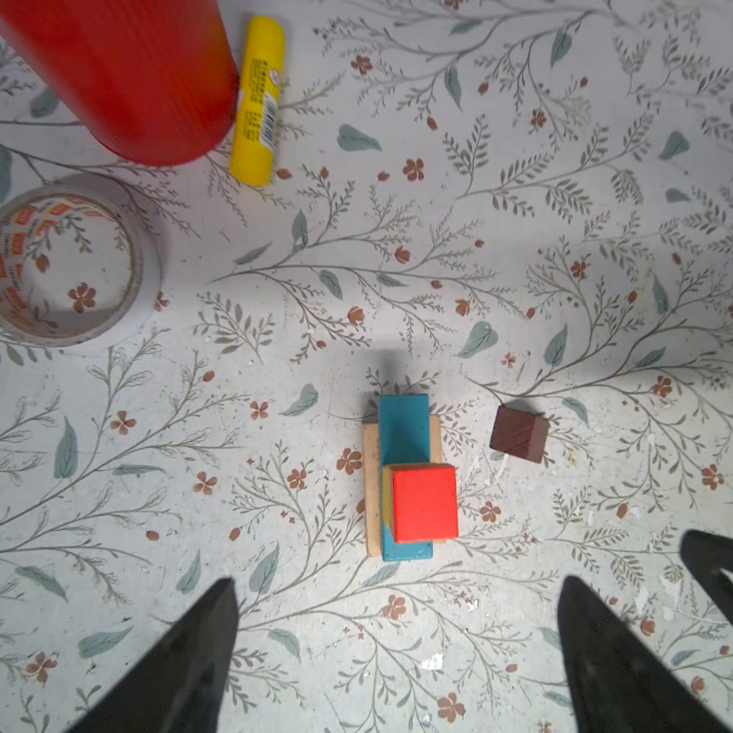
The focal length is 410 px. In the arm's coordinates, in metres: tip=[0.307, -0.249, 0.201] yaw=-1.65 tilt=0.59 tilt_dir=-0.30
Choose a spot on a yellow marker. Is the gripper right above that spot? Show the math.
Yellow marker: at (251, 159)
Spot straight below the gripper: (353, 479)
Gap right in the image ≈ -0.067 m
Gap up in the image ≈ 0.193 m
Image right, in the arm's axes = (cos(yaw), sin(yaw)) = (cos(-1.65), sin(-1.65)) = (-0.079, -0.997)
Image up, in the arm's axes = (-sin(yaw), cos(yaw)) = (0.997, -0.079)
Move = gap right × image right + gap up × image up = -0.067 × (-0.079, -0.997) + 0.193 × (0.997, -0.079) = (0.198, 0.052) m
Goal = tip + move = (0.307, -0.249) + (0.198, 0.052) = (0.505, -0.197) m
Distance to move = √(0.198² + 0.052²) = 0.205 m
Lined up (within 0.02 m)? 0.205 ≥ 0.02, so no
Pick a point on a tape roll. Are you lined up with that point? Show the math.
Tape roll: at (64, 258)
Spot straight below the gripper: (353, 479)
Gap right in the image ≈ -0.184 m
Gap up in the image ≈ 0.136 m
Image right, in the arm's axes = (cos(yaw), sin(yaw)) = (cos(-1.65), sin(-1.65)) = (-0.079, -0.997)
Image up, in the arm's axes = (-sin(yaw), cos(yaw)) = (0.997, -0.079)
Move = gap right × image right + gap up × image up = -0.184 × (-0.079, -0.997) + 0.136 × (0.997, -0.079) = (0.150, 0.173) m
Goal = tip + move = (0.307, -0.249) + (0.150, 0.173) = (0.457, -0.076) m
Distance to move = √(0.150² + 0.173²) = 0.229 m
Lined up (within 0.02 m)? 0.229 ≥ 0.02, so no
